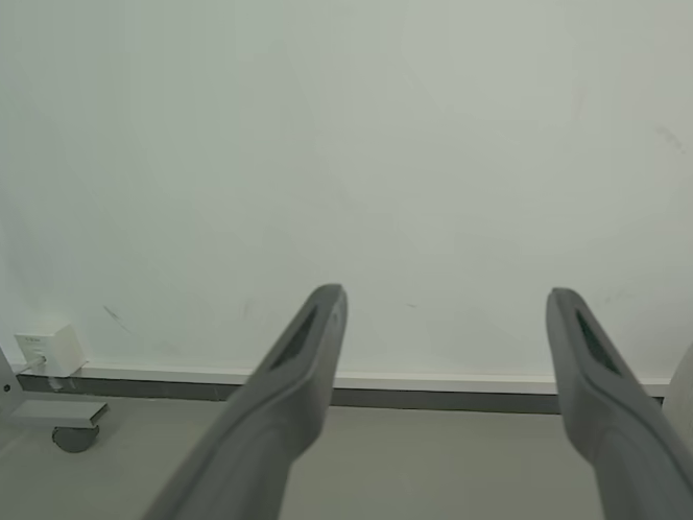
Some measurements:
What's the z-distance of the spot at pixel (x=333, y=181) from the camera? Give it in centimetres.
71.8 cm.
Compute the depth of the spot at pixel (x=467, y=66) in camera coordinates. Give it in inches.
23.4 in.
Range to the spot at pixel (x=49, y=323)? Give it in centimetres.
101.5 cm.
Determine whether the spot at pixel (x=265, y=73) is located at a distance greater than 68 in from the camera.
No.
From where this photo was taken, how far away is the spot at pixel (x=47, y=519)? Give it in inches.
31.6 in.
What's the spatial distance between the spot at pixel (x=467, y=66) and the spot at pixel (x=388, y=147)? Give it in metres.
0.143 m.
